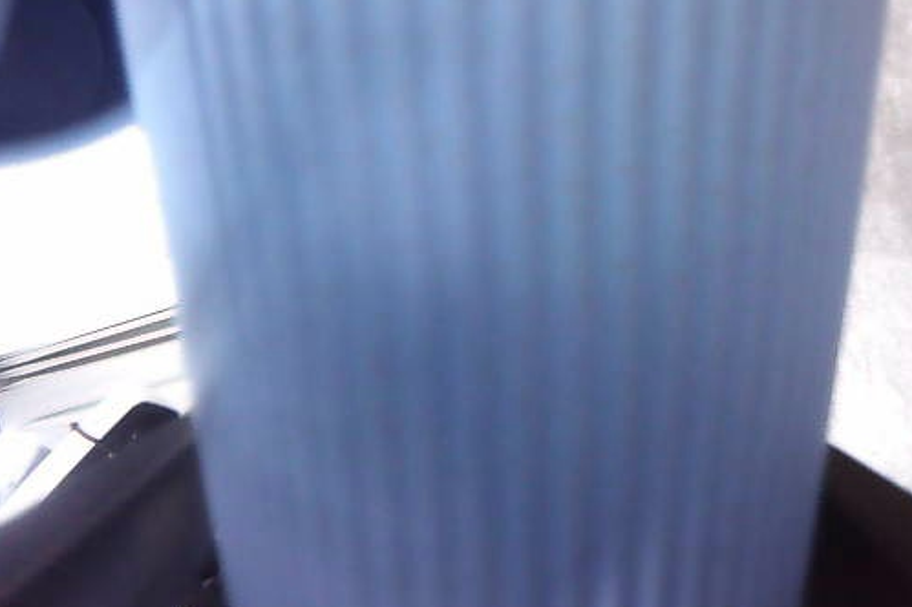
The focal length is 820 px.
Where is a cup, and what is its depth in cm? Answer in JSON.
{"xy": [505, 64], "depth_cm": 5.7}
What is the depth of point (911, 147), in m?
0.244
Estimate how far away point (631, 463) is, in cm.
6.8
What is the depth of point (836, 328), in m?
0.082
